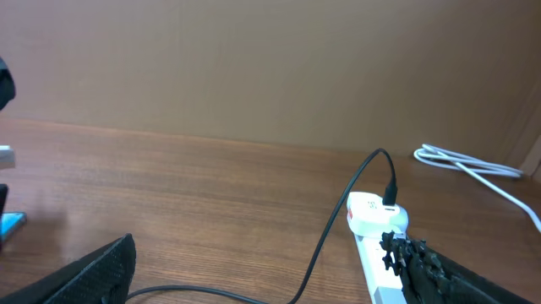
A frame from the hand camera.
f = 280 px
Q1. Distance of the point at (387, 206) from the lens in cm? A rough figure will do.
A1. approximately 35 centimeters

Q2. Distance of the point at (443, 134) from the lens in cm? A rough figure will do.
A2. approximately 60 centimeters

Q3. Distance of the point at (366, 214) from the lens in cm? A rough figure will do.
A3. approximately 34 centimeters

